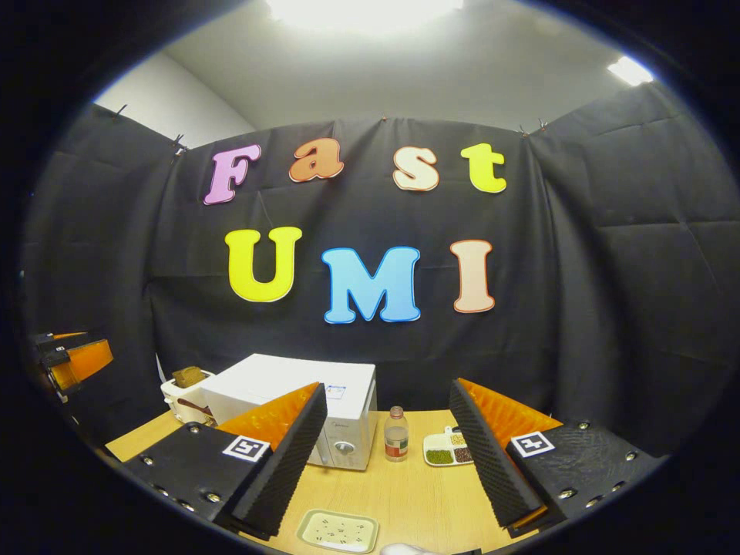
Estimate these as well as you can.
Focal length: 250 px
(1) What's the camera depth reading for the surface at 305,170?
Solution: roughly 0.912m
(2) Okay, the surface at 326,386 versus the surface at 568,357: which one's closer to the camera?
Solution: the surface at 326,386
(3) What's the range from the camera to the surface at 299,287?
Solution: roughly 0.891m
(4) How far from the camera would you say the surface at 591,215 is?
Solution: roughly 0.572m
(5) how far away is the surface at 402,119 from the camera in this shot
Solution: roughly 0.935m
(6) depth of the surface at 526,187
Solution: roughly 0.867m
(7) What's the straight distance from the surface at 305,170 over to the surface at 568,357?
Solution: roughly 1.303m
